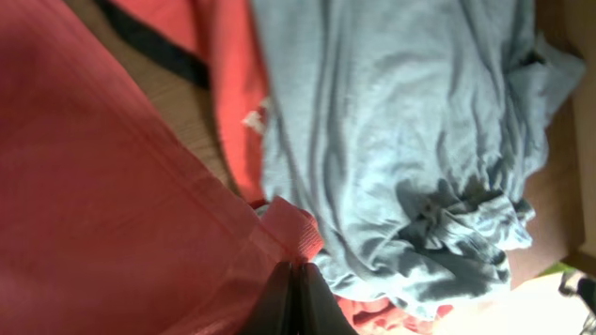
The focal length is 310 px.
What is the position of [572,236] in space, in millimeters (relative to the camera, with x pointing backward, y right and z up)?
(-449, 403, -102)

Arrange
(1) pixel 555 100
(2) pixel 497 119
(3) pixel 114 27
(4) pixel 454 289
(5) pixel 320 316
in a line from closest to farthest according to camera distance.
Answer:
(5) pixel 320 316, (3) pixel 114 27, (4) pixel 454 289, (2) pixel 497 119, (1) pixel 555 100

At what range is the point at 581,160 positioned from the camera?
0.410 m

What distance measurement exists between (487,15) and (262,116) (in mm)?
228

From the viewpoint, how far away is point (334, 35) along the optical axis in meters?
0.231

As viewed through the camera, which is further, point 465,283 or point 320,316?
point 465,283

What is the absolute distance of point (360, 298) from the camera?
277mm

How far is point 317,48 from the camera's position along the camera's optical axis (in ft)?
0.751

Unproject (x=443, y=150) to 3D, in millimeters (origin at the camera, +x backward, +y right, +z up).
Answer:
(-312, 148, 17)

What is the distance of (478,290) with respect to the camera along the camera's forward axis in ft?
0.878

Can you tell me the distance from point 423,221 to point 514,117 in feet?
0.488

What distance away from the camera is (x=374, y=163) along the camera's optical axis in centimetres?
27.9

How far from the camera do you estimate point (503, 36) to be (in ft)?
0.969

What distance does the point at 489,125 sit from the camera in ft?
1.032

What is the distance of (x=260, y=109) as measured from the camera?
240mm

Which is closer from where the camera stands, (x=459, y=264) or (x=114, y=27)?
(x=114, y=27)

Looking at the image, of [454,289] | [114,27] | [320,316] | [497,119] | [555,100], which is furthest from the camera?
[555,100]

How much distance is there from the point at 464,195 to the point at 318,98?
0.666 feet

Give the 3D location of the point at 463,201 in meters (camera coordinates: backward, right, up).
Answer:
(-0.318, 0.173, -0.035)

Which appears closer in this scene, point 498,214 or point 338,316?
point 338,316

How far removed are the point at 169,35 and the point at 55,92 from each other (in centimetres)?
8.9

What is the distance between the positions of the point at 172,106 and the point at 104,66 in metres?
0.055

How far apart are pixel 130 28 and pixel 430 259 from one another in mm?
318
